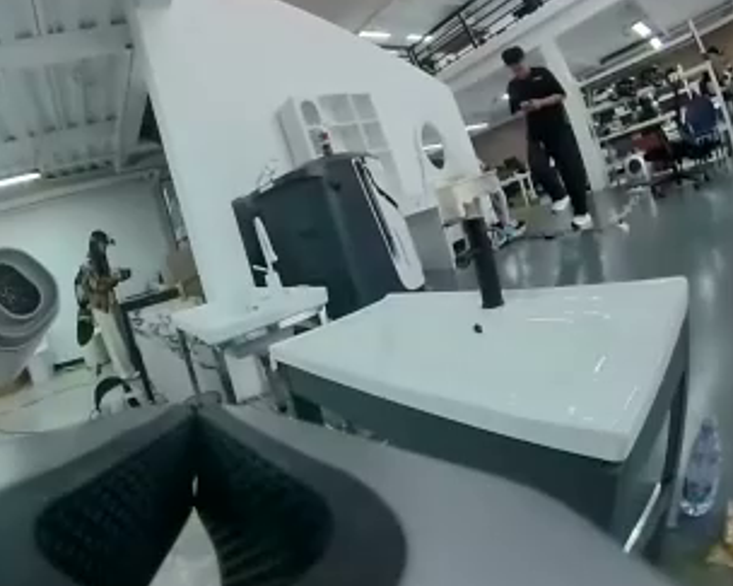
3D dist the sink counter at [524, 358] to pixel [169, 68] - 220 centimetres
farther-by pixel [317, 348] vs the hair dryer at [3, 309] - 66 centimetres
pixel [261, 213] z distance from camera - 203 centimetres
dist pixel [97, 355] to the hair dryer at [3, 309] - 467 centimetres
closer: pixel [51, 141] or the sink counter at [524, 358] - the sink counter at [524, 358]
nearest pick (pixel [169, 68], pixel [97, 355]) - pixel [169, 68]
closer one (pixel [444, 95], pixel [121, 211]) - pixel [121, 211]
